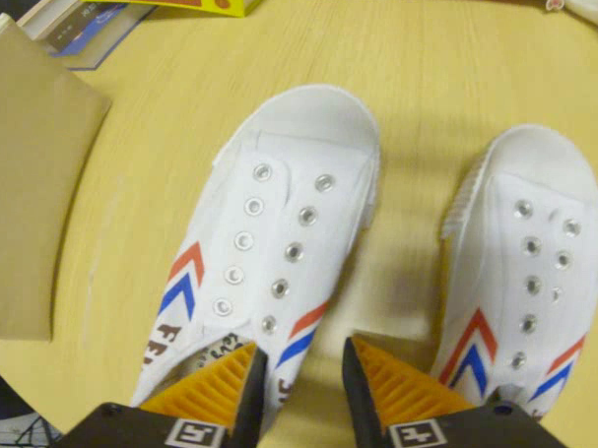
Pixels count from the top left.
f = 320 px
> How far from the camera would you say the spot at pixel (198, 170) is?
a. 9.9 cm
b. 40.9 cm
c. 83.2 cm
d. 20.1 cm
d. 20.1 cm
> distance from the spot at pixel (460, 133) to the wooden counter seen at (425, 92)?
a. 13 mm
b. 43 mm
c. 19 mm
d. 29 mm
b. 43 mm
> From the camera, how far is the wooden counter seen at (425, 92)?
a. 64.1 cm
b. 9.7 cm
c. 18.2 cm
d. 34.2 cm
c. 18.2 cm
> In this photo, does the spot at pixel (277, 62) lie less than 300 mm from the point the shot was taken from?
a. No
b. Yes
b. Yes
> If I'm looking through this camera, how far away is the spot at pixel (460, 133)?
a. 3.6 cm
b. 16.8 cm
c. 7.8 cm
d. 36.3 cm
b. 16.8 cm
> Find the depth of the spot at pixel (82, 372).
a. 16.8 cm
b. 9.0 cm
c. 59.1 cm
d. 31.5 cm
a. 16.8 cm
